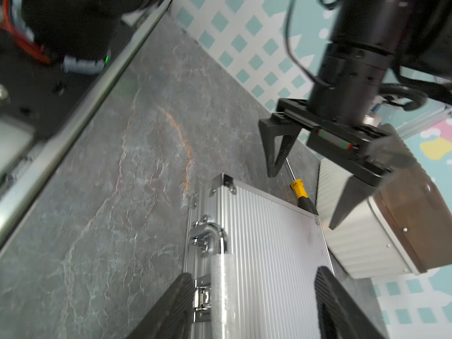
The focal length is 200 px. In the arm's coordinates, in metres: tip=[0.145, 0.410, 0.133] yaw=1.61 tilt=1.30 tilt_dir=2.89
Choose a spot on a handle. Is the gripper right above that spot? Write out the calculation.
Handle: pixel (222, 295)
Going straight down, the gripper lands at: (140, 317)
Error right in the picture ≈ 0.026 m
Error up in the picture ≈ 0.009 m
Picture right, in the arm's axes = (cos(yaw), sin(yaw)) = (cos(1.61), sin(1.61)) = (-0.039, 0.999)
Picture up, in the arm's axes = (-sin(yaw), cos(yaw)) = (-0.999, -0.039)
Move = error right * picture right + error up * picture up = 0.026 * (-0.039, 0.999) + 0.009 * (-0.999, -0.039) = (-0.010, 0.026) m
New position = tip + move = (0.145, 0.410) + (-0.010, 0.026) = (0.135, 0.436) m
Length of the move = sqrt((-0.010)^2 + 0.026^2) = 0.028 m
Lined up (within 0.02 m)? 0.028 >= 0.02, so no
